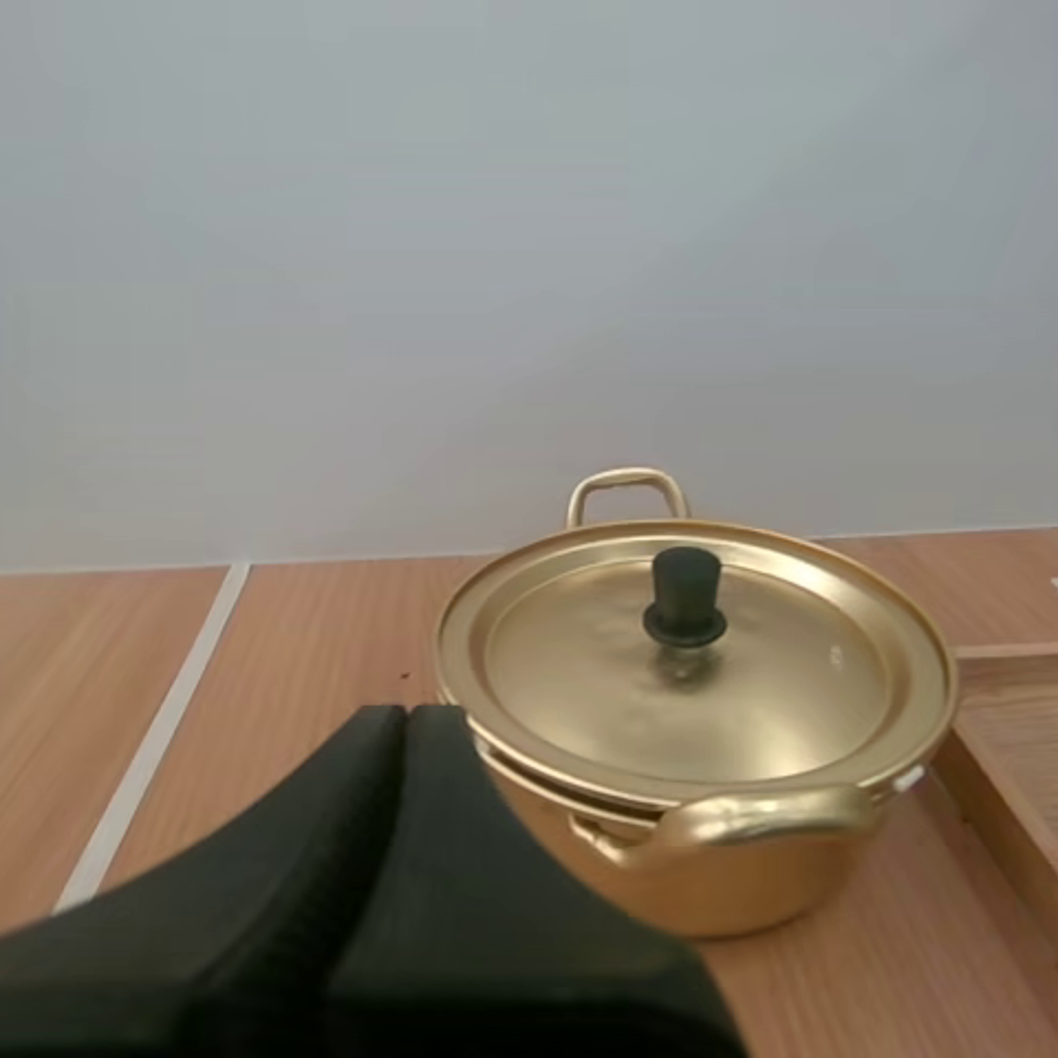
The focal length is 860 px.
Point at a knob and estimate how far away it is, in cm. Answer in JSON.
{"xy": [679, 618], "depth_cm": 28.2}
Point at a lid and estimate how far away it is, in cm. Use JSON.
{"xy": [666, 662], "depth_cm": 27.7}
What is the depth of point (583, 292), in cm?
44.3
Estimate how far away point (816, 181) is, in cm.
42.0
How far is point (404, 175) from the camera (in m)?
0.415
